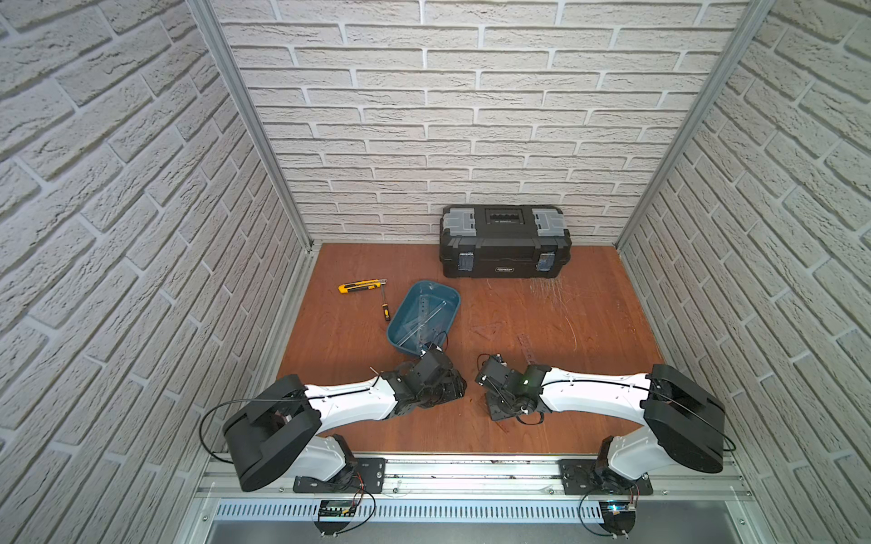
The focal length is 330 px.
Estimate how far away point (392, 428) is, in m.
0.83
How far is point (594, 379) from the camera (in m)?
0.54
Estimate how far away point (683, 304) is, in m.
0.93
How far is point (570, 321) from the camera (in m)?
1.03
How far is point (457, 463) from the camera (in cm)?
78.7
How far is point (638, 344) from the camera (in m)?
0.97
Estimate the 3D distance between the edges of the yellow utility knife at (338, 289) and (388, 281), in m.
0.17
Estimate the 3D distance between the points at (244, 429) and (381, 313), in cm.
59.3
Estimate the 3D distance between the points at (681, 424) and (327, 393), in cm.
49.8
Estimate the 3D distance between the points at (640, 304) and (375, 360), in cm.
90.2
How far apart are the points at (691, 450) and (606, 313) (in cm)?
65.3
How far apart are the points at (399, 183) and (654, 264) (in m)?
0.87
